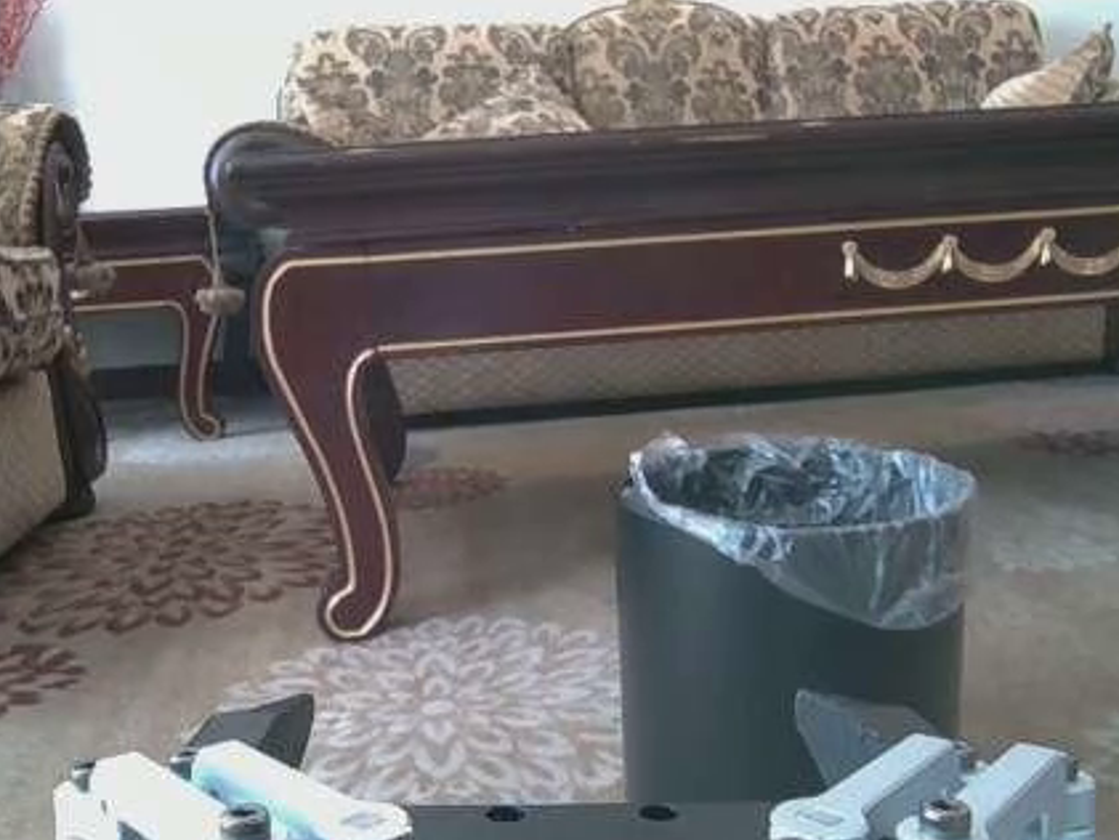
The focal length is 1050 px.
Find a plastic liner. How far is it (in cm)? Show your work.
Location: (809, 532)
Edges: (623, 494), (966, 551)
Size in the image = √((966 − 623)² + (551 − 494)²) = 348 px
True size ≈ 19.6 cm
Distance = focal length × true size ÷ size in the image = 1050 × 19.6 ÷ 348 = 59.1 cm
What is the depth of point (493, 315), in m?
1.081
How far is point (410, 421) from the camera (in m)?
2.299
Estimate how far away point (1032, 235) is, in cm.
111.8
